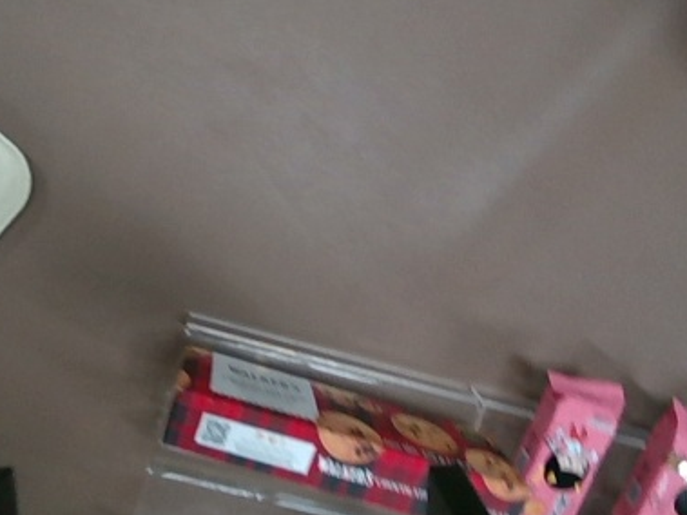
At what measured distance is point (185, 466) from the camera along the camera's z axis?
1.758 feet

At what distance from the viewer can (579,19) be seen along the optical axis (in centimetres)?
53.9

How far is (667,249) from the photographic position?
582 millimetres

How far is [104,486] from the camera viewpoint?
1.750ft

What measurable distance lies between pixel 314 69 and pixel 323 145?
5.6 cm

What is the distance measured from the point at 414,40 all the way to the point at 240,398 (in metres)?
0.287

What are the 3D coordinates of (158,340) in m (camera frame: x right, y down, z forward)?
(-0.141, 0.063, 0.523)

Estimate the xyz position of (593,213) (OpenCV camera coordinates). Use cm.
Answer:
(19.4, -3.5, 56.6)

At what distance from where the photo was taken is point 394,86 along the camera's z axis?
0.523m

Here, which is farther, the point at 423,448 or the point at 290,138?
the point at 290,138

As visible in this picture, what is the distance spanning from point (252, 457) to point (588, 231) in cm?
31.7

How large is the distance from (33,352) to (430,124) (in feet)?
1.134

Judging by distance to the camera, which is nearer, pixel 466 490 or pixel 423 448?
pixel 466 490

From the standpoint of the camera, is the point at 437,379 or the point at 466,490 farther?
the point at 437,379

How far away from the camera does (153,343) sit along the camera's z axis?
52.3 centimetres

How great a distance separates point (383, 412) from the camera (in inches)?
20.28

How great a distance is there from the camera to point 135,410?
0.528 m

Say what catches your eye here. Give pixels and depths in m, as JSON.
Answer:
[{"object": "red biscuit box", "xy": [338, 432], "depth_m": 0.441}]
